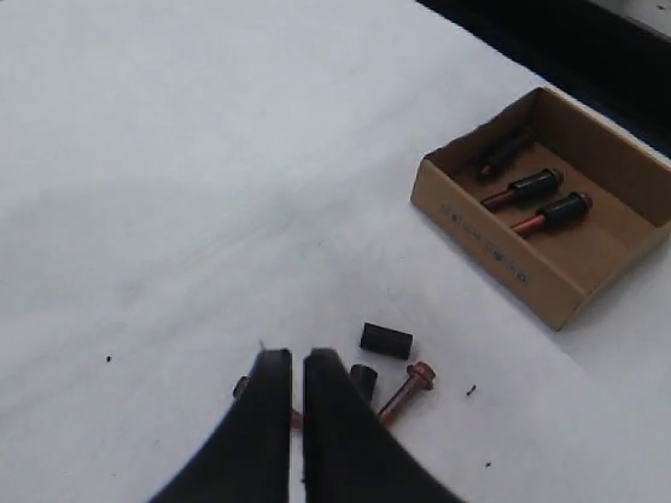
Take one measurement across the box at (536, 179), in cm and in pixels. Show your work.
Physical size ≈ 15.0 cm
Opposite edges: (479, 126), (630, 267)
Size in pixels = √((630 − 479)² + (267 − 126)²) = 207 px
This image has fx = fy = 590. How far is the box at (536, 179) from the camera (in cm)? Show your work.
Depth = focal length × physical size / size in pixels = 590 × 15.0 / 207 = 42.8 cm
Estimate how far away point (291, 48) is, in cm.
57.3
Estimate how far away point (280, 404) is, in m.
0.087
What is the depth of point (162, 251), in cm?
43.9
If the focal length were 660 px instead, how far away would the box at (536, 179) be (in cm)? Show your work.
Depth = focal length × physical size / size in pixels = 660 × 15.0 / 207 = 47.8 cm
